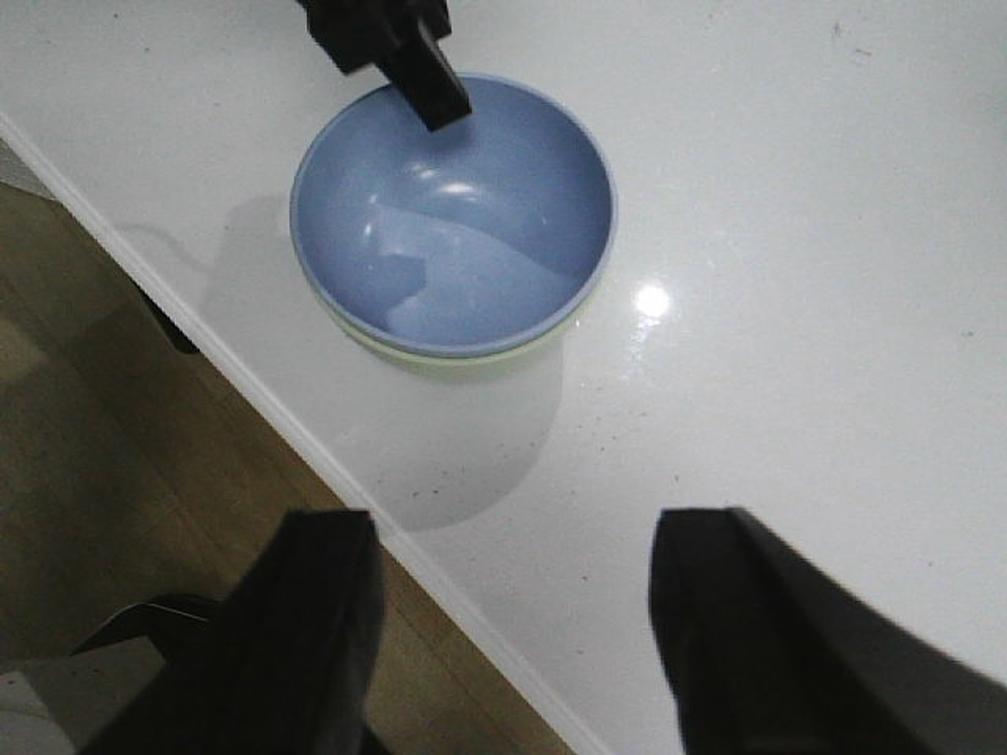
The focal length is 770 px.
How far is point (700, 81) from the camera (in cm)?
45.7
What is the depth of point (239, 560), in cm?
115.1
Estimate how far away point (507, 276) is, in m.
0.37
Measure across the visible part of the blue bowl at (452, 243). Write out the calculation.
Real size: about 13.2 cm
Edge pixels: (294, 240), (612, 198)
Size in pixels = sqrt((612 - 294)^2 + (240 - 198)^2) = 321 px
